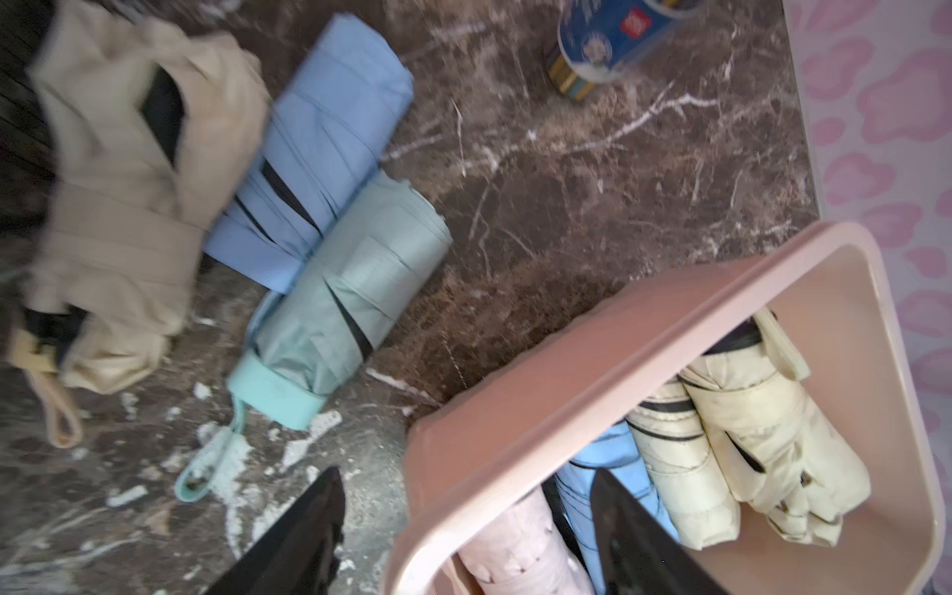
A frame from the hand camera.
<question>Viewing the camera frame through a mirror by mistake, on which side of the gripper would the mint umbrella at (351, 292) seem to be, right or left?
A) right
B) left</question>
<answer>A</answer>
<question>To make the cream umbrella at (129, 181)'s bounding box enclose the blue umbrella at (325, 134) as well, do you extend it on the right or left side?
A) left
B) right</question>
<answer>B</answer>
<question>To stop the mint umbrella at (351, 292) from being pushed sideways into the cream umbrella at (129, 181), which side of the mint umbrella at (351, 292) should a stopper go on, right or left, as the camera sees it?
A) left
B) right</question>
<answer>A</answer>
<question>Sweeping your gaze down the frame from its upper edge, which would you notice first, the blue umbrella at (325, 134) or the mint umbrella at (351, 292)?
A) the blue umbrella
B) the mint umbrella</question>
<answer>A</answer>
